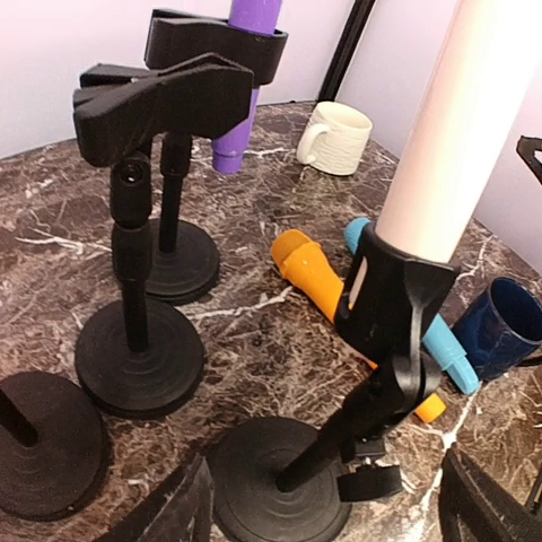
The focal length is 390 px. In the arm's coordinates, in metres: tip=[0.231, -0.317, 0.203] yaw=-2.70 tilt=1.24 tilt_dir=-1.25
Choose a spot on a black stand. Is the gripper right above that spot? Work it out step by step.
Black stand: at (38, 445)
Going straight down, the gripper lands at: (236, 540)
Error right in the picture ≈ -0.146 m
Error up in the picture ≈ 0.033 m
Picture right, in the arm's axes = (cos(yaw), sin(yaw)) = (cos(-2.70), sin(-2.70)) = (-0.904, -0.427)
Picture up, in the arm's axes = (-sin(yaw), cos(yaw)) = (0.427, -0.904)
Move = error right * picture right + error up * picture up = -0.146 * (-0.904, -0.427) + 0.033 * (0.427, -0.904) = (0.146, 0.033) m
Goal = tip + move = (0.231, -0.317) + (0.146, 0.033) = (0.377, -0.284) m
Distance to move = sqrt(0.146^2 + 0.033^2) = 0.150 m
Lined up (within 0.02 m)? 0.150 >= 0.02, so no
